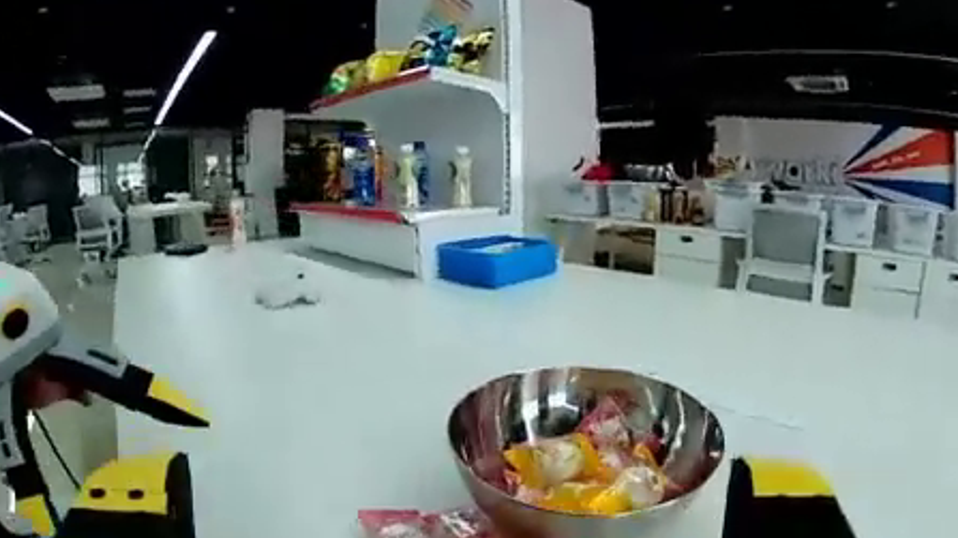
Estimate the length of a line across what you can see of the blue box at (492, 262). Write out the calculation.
True size ~ 30.4 cm
Endpoints: (440, 262), (556, 262)
Size in the image = 556 - 440 = 116 px
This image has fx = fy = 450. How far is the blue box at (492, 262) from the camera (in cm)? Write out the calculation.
Distance from the camera = focal length * true size / size in the image = 450 * 30.4 / 116 = 117.9 cm
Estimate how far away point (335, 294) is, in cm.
100.1
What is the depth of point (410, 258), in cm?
115.3
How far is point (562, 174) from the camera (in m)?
3.275
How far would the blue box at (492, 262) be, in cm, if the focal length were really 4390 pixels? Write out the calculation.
Distance from the camera = focal length * true size / size in the image = 4390 * 30.4 / 116 = 1150.5 cm
